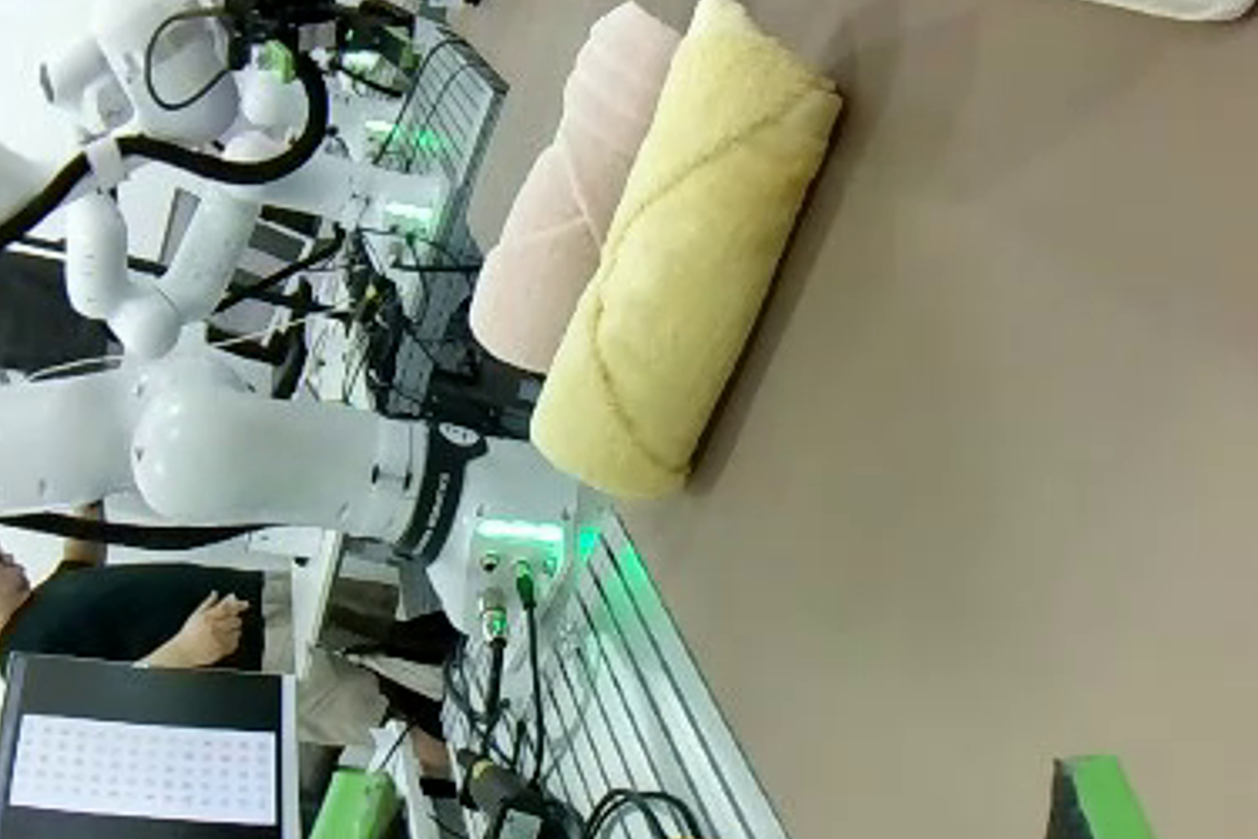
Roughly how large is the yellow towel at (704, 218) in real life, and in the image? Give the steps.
Actual size ≈ 21.8 cm
Edge pixels: (597, 488), (774, 42)
Apparent size = sqrt((774 - 597)^2 + (488 - 42)^2) = 480 px
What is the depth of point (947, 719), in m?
0.38
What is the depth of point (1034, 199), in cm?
40.1
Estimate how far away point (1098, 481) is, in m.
0.35
